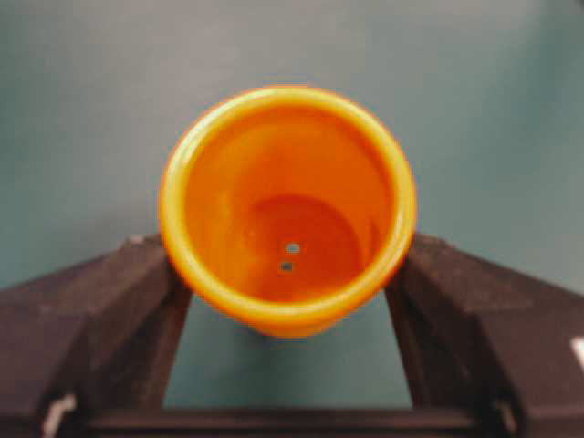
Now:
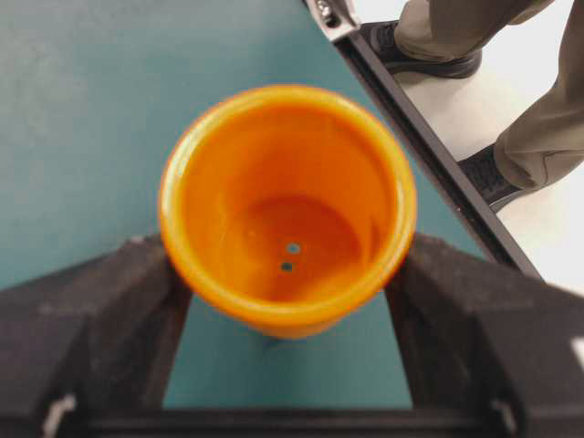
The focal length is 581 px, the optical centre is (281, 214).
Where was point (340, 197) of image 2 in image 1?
moved
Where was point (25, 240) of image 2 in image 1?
hidden
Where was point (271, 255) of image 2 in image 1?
moved
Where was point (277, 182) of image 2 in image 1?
moved
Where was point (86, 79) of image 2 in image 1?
[362, 35]
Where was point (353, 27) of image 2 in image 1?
out of view
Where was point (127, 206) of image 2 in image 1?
hidden
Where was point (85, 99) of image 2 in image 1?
[361, 53]
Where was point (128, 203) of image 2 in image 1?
hidden
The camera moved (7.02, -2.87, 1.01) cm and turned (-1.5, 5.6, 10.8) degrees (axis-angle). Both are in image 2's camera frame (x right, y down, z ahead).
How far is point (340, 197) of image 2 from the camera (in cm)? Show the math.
Same point in image 1: it moved, so can't triangulate
Depth by eye ≈ 15.8 cm
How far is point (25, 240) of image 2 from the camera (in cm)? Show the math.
Same point in image 1: hidden, so can't triangulate
Depth by eye ≈ 20.0 cm
